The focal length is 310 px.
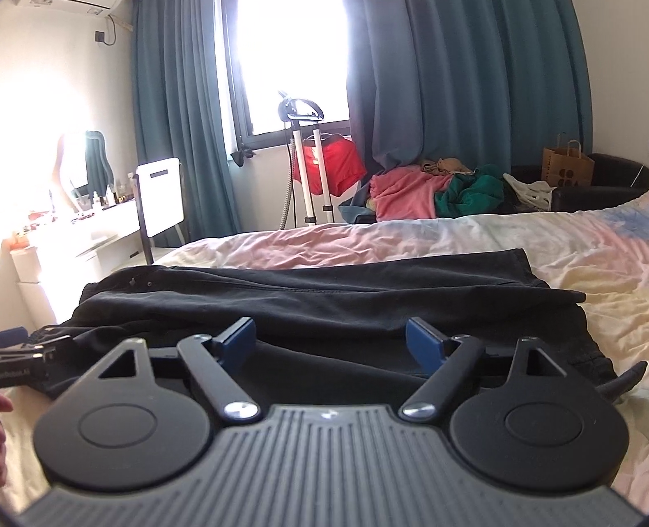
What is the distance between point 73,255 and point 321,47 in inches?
68.23

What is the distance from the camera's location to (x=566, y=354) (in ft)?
0.908

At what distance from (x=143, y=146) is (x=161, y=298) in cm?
171.2

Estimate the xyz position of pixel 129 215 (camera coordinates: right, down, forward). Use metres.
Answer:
(-1.074, -0.248, 1.413)

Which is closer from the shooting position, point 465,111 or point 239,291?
point 239,291

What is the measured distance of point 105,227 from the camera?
1252 millimetres

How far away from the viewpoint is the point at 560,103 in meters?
1.218

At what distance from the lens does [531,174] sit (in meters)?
1.392

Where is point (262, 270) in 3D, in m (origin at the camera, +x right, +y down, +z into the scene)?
(-0.117, 0.014, 0.569)

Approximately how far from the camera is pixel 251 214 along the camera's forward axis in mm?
1949

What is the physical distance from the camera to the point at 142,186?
1148 millimetres

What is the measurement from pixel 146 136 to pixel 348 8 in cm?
148.2

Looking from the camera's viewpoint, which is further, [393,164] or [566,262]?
[393,164]

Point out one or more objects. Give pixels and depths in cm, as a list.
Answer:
- brown paper bag [566,166]: 113.5 cm

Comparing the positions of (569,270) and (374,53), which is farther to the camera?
(374,53)

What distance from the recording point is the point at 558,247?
1.675 ft

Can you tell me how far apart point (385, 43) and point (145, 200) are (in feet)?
4.784

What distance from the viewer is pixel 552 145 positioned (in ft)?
4.362
